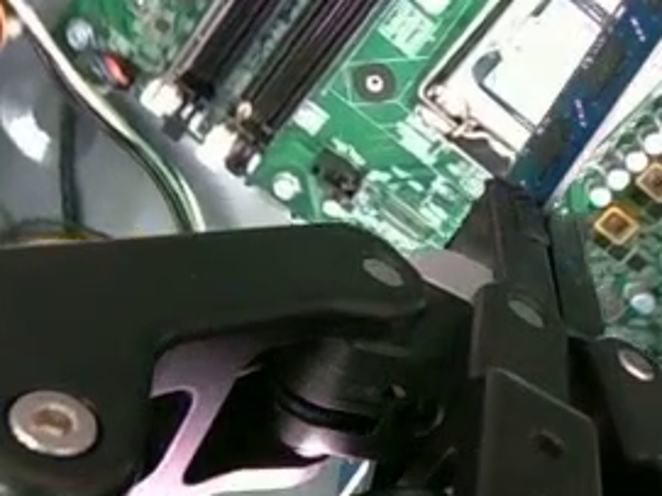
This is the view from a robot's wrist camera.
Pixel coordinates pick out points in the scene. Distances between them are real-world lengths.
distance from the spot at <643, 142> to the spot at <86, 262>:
8.4 in
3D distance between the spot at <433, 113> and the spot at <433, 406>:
7.0 in
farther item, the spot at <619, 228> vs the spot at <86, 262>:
The spot at <619, 228>
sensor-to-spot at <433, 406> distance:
4.5 in
